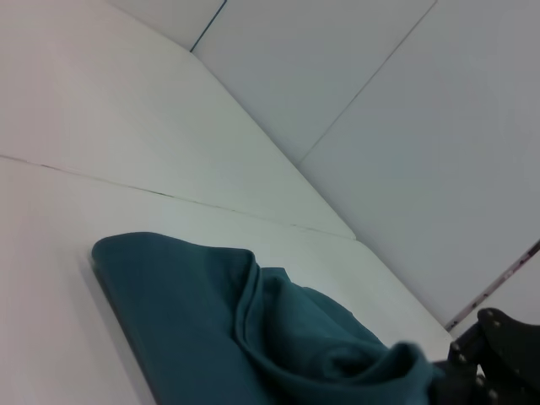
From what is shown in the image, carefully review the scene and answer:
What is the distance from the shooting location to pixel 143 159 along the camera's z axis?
1.689 feet

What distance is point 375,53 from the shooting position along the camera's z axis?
91.6cm

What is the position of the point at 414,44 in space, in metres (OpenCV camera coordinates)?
(0.253, -0.274, 0.877)

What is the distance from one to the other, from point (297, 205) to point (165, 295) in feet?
1.523

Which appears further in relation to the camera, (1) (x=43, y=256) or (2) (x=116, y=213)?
(2) (x=116, y=213)

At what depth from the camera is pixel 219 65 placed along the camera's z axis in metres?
1.110

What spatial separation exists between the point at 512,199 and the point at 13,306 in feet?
2.307

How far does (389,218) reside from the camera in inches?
33.99

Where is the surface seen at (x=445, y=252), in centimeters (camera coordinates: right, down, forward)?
(28.2, 7.3, 80.4)

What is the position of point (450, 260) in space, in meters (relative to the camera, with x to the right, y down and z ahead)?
(0.287, 0.084, 0.799)

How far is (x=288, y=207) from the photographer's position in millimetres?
729

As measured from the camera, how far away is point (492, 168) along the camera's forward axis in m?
0.783

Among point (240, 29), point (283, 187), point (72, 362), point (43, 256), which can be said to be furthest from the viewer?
point (240, 29)

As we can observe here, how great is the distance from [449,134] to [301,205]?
0.266 m

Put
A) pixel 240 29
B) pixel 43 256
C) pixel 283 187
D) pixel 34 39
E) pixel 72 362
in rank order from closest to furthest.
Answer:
1. pixel 72 362
2. pixel 43 256
3. pixel 34 39
4. pixel 283 187
5. pixel 240 29

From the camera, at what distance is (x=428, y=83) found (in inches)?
33.67

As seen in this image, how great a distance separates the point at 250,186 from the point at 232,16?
0.568 m

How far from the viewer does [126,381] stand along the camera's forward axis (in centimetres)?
27.2

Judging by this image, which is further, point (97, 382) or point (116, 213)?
point (116, 213)

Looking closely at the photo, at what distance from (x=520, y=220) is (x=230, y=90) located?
614 millimetres

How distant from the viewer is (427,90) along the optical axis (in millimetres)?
855

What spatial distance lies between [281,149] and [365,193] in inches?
7.95

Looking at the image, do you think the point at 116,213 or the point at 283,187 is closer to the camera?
the point at 116,213
